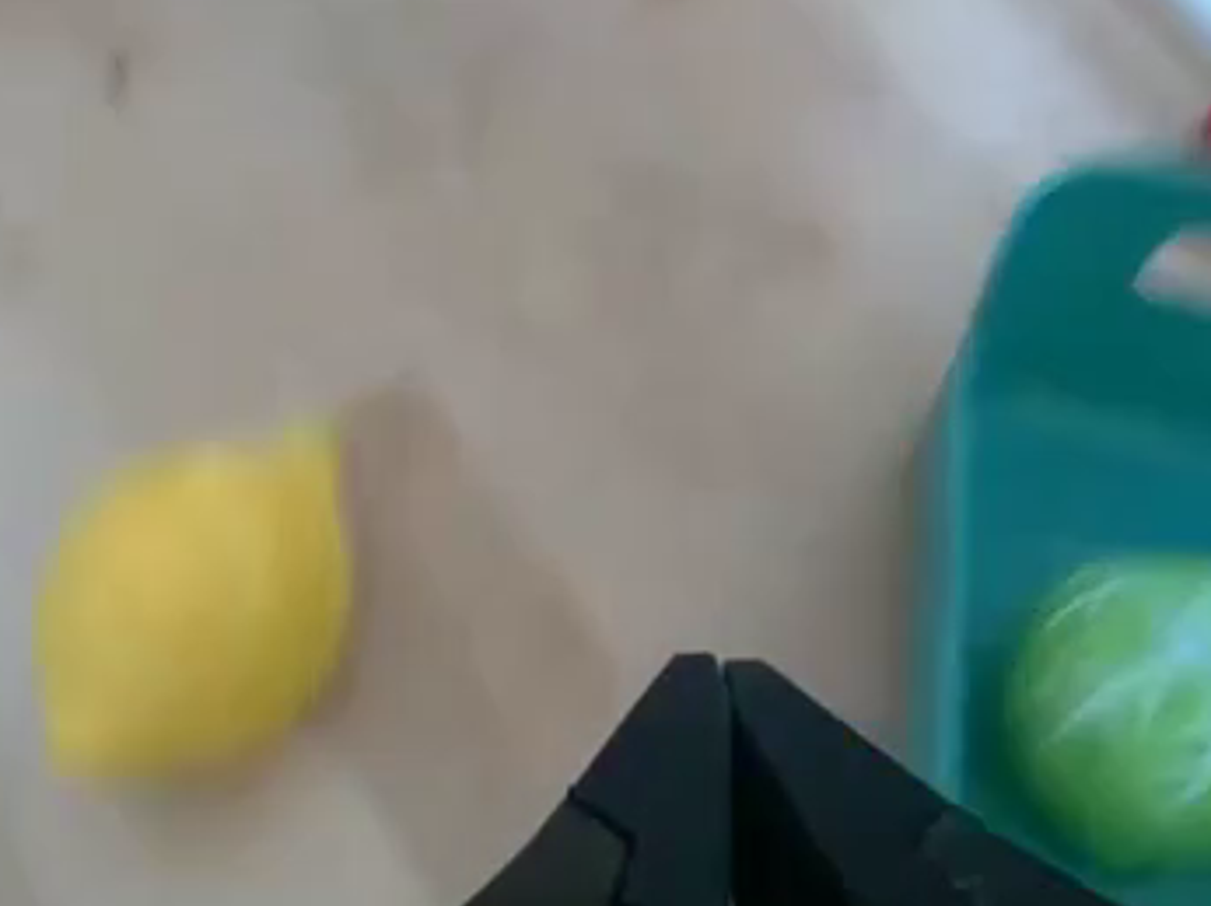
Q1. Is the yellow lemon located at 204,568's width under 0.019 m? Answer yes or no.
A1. No

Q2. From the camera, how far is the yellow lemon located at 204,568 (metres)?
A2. Approximately 0.149 m

